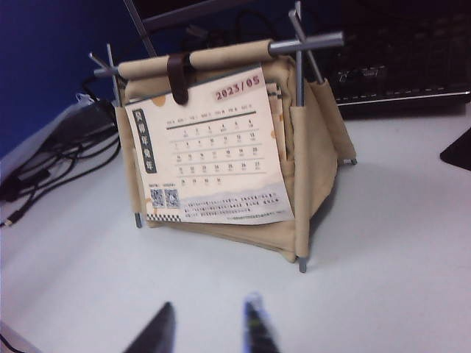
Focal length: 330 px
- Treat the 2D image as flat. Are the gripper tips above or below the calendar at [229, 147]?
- below
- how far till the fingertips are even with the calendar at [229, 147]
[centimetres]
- 16.5 centimetres
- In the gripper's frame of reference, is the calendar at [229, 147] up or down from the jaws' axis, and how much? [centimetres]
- down by 3.2 centimetres
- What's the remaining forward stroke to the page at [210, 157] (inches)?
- 6.7 inches
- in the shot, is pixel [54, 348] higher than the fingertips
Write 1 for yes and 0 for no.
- 0
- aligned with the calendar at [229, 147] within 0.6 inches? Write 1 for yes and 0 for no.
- 0
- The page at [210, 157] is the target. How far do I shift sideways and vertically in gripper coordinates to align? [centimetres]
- left by 1.8 centimetres, then down by 4.5 centimetres
